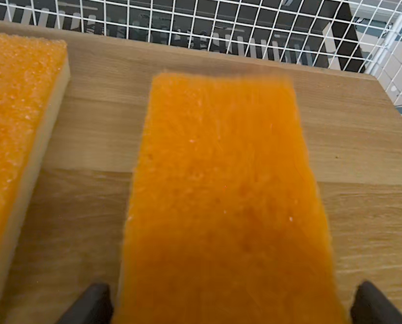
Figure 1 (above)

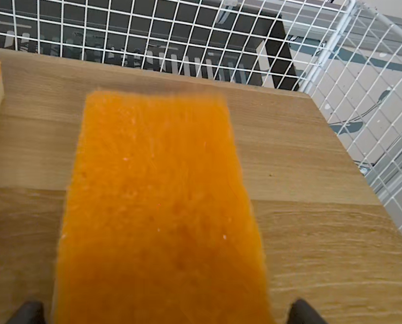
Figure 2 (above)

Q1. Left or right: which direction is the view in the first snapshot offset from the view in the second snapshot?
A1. left

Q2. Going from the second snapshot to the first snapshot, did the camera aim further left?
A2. yes

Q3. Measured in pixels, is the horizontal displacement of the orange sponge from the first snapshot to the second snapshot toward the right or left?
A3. left

